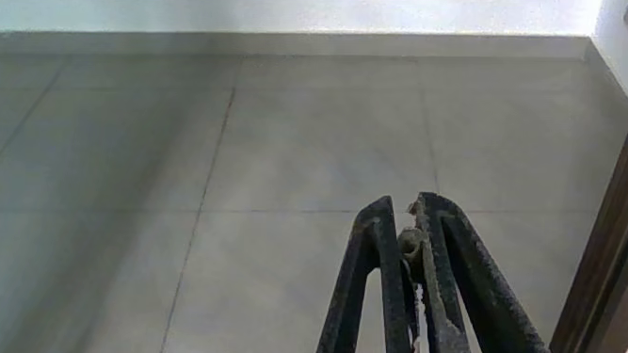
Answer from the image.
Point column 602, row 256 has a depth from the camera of 71 cm.
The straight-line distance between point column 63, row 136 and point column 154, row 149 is 26 cm.
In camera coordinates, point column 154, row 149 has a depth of 158 cm.
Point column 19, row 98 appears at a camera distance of 179 cm.
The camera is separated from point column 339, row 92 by 169 cm.
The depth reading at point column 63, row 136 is 165 cm.
